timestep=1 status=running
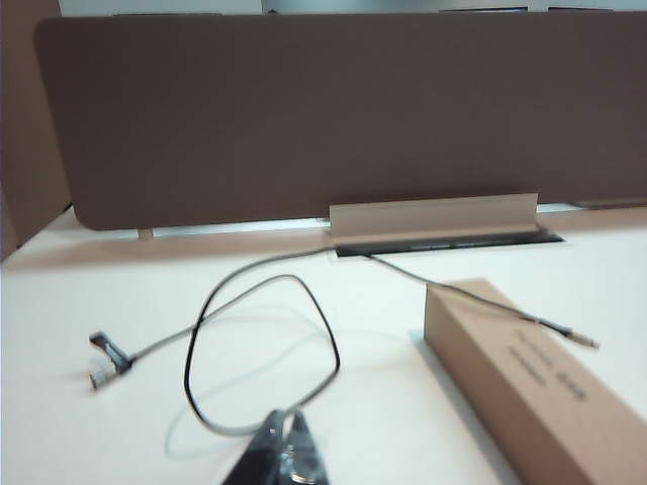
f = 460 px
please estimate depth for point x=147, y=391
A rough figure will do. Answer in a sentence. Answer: Looking through the camera, point x=147, y=391 is about 0.43 m away.
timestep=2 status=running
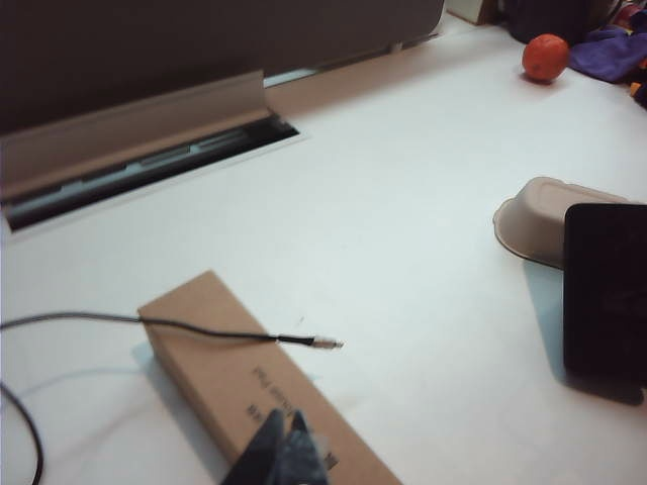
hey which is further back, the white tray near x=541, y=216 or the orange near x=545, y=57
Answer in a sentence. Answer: Between the white tray near x=541, y=216 and the orange near x=545, y=57, the greater distance from the camera belongs to the orange.
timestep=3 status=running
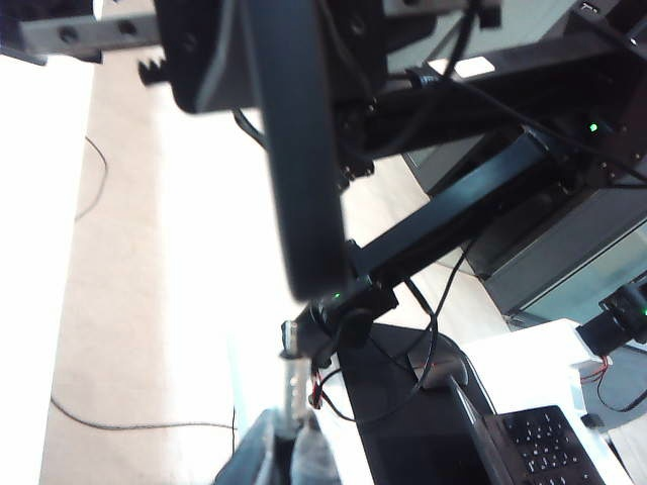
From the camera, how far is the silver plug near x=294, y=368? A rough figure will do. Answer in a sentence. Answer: The silver plug near x=294, y=368 has a depth from the camera of 0.10 m.
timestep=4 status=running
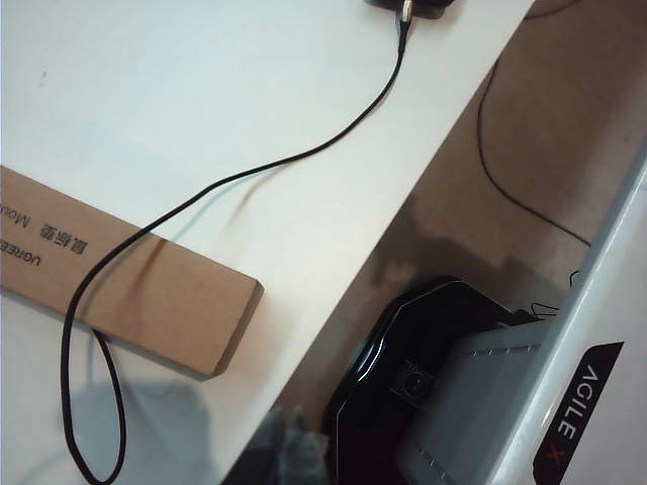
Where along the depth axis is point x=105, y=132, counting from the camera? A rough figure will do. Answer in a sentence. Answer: The range from the camera to point x=105, y=132 is 0.36 m.
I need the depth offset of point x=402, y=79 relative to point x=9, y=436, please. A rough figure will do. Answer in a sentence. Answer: Depth-wise, point x=402, y=79 exceeds point x=9, y=436 by 0.09 m.
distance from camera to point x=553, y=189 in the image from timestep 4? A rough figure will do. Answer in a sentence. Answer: The camera sees point x=553, y=189 in the image from timestep 4 at a depth of 1.26 m.
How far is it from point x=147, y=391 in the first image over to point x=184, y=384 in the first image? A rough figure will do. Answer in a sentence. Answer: The straight-line distance between point x=147, y=391 in the first image and point x=184, y=384 in the first image is 0.03 m.
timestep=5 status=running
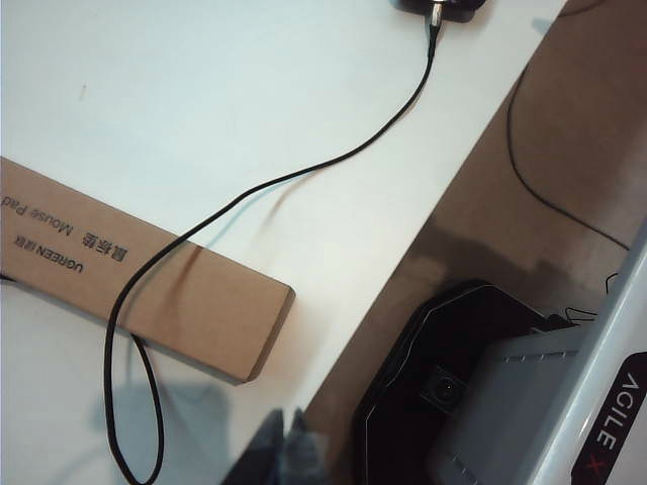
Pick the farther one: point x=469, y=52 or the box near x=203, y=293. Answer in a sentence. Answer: In terms of distance to the camera, between point x=469, y=52 and the box near x=203, y=293 the larger belongs to point x=469, y=52.
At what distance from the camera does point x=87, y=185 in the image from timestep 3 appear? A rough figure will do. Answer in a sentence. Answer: From the lens, point x=87, y=185 in the image from timestep 3 is about 1.58 m away.
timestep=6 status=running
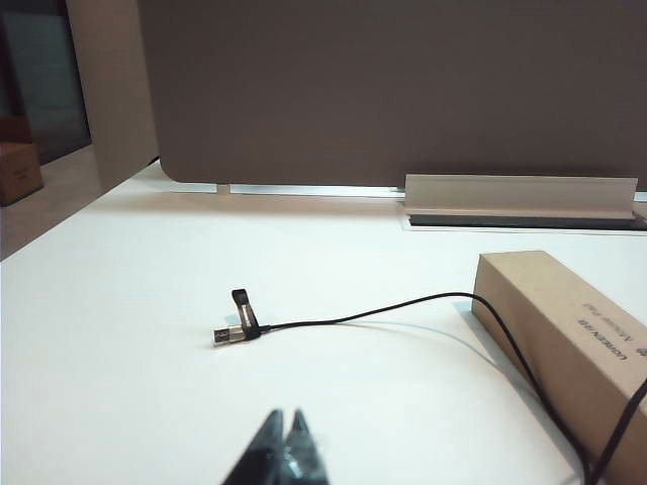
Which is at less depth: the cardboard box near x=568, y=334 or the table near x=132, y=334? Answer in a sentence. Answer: Measured from the camera, the closer of the cardboard box near x=568, y=334 and the table near x=132, y=334 is the cardboard box.
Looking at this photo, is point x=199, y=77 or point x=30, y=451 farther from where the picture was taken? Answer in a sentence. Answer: When point x=199, y=77 and point x=30, y=451 are compared by camera distance, the farther is point x=199, y=77.
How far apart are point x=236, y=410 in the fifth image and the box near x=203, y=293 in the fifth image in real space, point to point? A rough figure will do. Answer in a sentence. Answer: The vector from point x=236, y=410 in the fifth image to the box near x=203, y=293 in the fifth image has a length of 0.10 m.
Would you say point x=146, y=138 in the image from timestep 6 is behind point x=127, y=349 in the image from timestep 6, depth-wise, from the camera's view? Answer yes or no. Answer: yes
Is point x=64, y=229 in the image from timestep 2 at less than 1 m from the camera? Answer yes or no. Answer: yes
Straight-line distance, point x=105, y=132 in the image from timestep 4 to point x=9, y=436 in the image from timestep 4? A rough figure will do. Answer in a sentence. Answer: The estimated distance from point x=9, y=436 in the image from timestep 4 to point x=105, y=132 in the image from timestep 4 is 0.23 m.
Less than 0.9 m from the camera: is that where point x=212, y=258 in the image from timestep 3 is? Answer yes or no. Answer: no
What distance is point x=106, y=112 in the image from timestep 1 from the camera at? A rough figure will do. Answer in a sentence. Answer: The estimated depth of point x=106, y=112 in the image from timestep 1 from the camera is 0.70 m.
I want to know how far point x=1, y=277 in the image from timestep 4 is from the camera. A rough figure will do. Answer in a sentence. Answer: The range from the camera to point x=1, y=277 in the image from timestep 4 is 0.28 m.
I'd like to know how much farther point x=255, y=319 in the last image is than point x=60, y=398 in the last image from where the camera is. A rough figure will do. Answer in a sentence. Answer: How much farther point x=255, y=319 in the last image is than point x=60, y=398 in the last image from the camera: 0.08 m.
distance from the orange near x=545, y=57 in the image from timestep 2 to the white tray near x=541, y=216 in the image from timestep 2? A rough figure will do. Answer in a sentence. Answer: The Euclidean distance from the orange near x=545, y=57 in the image from timestep 2 to the white tray near x=541, y=216 in the image from timestep 2 measures 0.45 m.
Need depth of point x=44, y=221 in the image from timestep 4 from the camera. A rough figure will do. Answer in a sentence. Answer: From where the picture was taken, point x=44, y=221 in the image from timestep 4 is about 0.28 m away.
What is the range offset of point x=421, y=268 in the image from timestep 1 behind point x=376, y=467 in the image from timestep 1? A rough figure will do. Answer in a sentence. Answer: With point x=376, y=467 in the image from timestep 1 set to zero depth, point x=421, y=268 in the image from timestep 1 sits at 0.32 m.
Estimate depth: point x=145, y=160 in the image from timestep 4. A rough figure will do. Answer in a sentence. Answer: Measured from the camera, point x=145, y=160 in the image from timestep 4 is 0.37 m away.
